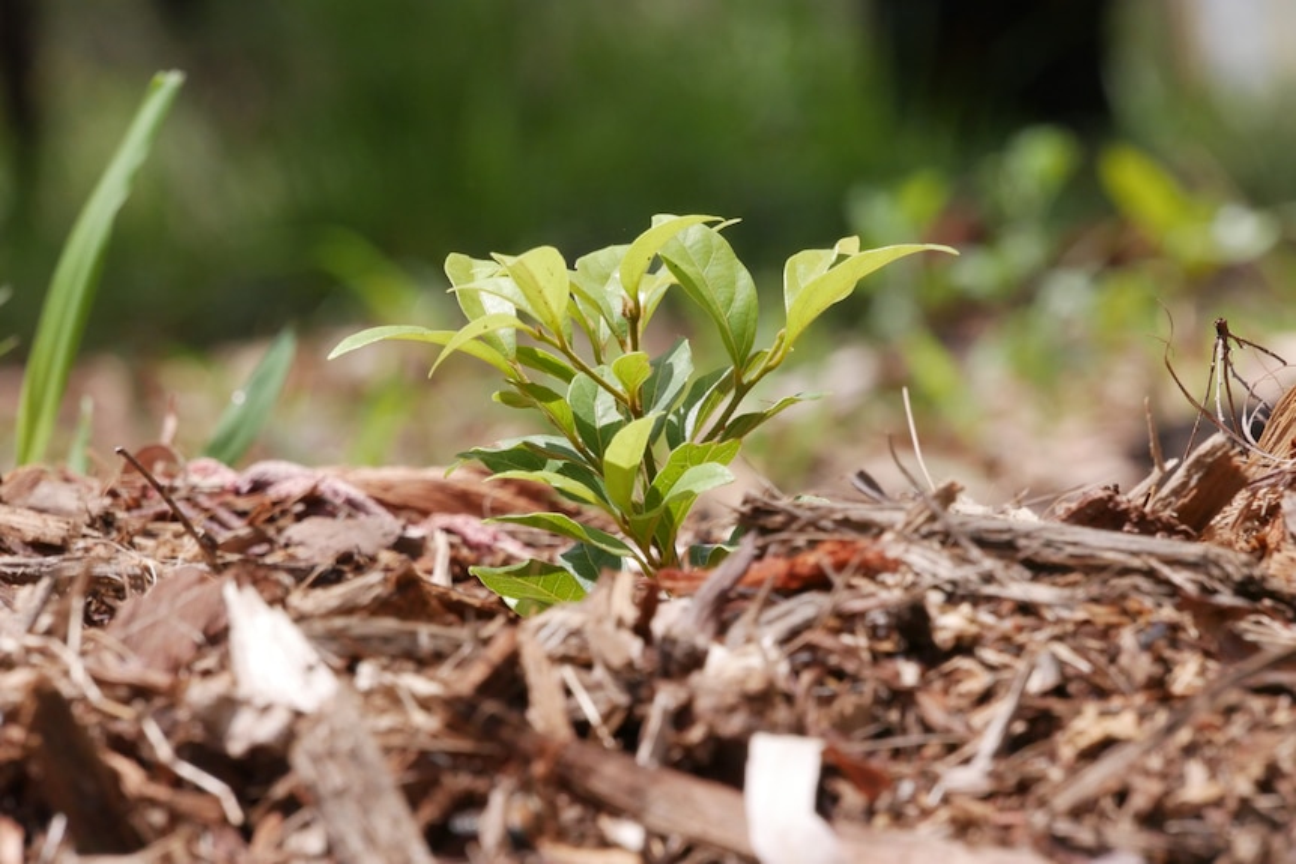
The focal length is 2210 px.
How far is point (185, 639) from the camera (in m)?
0.479
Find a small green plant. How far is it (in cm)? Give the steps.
Position in the image: (618, 386)
Opposite edges: (474, 571), (853, 238)
Span in pixels = √((853 - 474)² + (571 - 238)²) = 505 px
Real span ≈ 11.7 cm
Distance from the camera = focal length · real span / span in pixels = 2210 · 11.7 / 505 = 51.2 cm
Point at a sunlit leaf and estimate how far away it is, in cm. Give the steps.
Position in the image: (420, 338)
Opposite edges: (340, 341), (507, 359)
Span in pixels = √((507 - 340)² + (359 - 341)²) = 168 px
Real span ≈ 3.8 cm
Distance from the camera = focal length · real span / span in pixels = 2210 · 3.8 / 168 = 50.0 cm
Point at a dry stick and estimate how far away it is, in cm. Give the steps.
Position in the image: (175, 510)
Opposite edges: (122, 447), (220, 568)
Span in pixels = √((220 - 122)² + (568 - 447)²) = 156 px
Real span ≈ 3.9 cm
Distance from the camera = focal length · real span / span in pixels = 2210 · 3.9 / 156 = 55.2 cm
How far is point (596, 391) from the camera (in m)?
0.514
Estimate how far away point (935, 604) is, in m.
0.481
